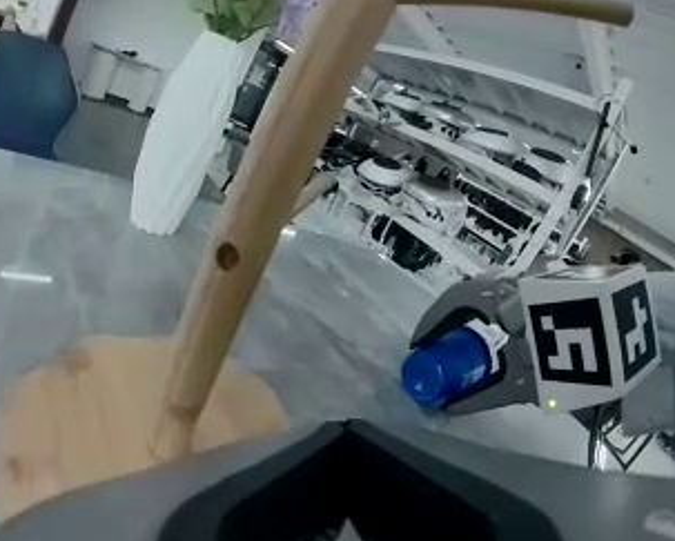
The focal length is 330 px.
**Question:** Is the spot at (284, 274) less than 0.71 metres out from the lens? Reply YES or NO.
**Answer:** YES

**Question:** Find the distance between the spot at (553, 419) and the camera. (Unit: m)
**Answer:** 0.418 metres

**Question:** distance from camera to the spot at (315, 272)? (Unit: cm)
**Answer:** 46.7 centimetres

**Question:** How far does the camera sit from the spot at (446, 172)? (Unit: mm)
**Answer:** 2194 millimetres

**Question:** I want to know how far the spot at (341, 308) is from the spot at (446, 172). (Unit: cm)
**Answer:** 206.2 centimetres

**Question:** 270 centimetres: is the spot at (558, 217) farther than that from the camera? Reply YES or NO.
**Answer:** NO

